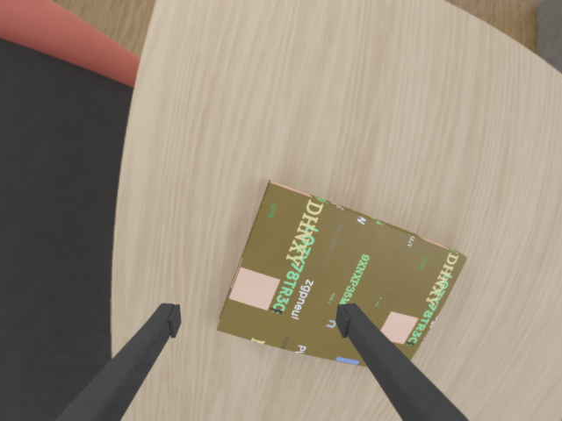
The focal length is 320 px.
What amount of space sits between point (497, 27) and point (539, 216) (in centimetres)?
139.9

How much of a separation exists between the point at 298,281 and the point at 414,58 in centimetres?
21.0

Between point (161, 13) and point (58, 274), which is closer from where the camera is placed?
point (161, 13)

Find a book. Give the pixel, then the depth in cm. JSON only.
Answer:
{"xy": [329, 270], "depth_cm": 24.3}

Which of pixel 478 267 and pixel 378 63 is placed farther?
pixel 478 267

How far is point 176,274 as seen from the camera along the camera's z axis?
25.6 centimetres

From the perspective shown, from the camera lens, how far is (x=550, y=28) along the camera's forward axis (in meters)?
0.998

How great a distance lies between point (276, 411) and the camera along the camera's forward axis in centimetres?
29.9

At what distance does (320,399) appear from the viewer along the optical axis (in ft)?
0.981

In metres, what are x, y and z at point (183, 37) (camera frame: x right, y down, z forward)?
(-0.074, -0.137, 0.215)

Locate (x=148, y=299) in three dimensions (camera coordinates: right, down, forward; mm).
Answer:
(-118, 81, 259)

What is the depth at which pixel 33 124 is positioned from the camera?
1.416 feet

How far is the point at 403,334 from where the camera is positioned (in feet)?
0.867

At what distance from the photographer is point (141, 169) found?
0.235 m

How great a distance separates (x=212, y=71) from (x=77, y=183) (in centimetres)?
61.0

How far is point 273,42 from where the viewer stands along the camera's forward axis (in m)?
0.222

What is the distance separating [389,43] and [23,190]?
0.607 meters

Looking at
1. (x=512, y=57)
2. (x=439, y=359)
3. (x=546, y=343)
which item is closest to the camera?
(x=512, y=57)
